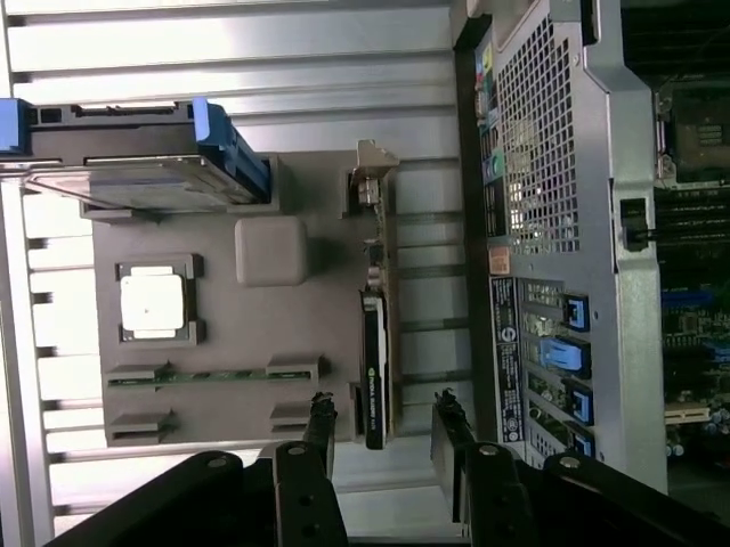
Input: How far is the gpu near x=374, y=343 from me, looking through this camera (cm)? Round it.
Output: 25 cm
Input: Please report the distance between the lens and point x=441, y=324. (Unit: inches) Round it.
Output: 13 in
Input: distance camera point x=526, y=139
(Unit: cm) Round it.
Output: 24 cm
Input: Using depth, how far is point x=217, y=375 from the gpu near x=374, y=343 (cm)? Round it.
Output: 13 cm
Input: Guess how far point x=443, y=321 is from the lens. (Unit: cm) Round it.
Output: 34 cm
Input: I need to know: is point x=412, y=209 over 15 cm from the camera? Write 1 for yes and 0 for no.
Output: 1
